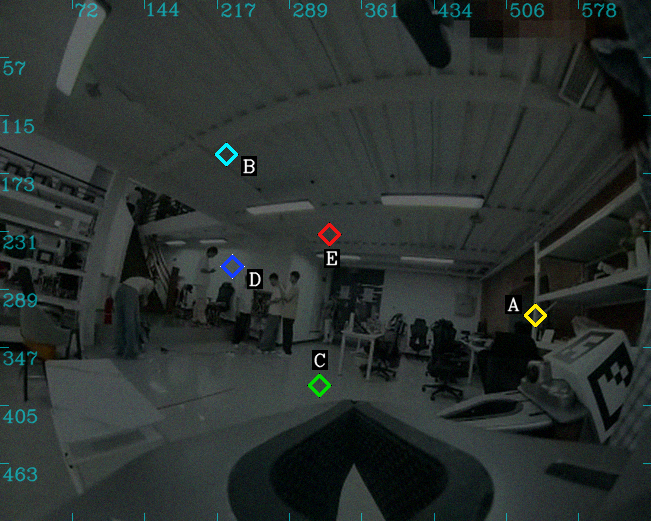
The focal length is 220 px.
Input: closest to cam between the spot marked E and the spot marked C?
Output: The spot marked C, it seems.
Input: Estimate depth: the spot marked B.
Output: It's roughly 9.3 ft from the lens.
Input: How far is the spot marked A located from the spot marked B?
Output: Around 13.4 ft.
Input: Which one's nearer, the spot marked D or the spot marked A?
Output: That's the spot marked A.
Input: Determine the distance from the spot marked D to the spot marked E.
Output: Close to 8.8 ft.
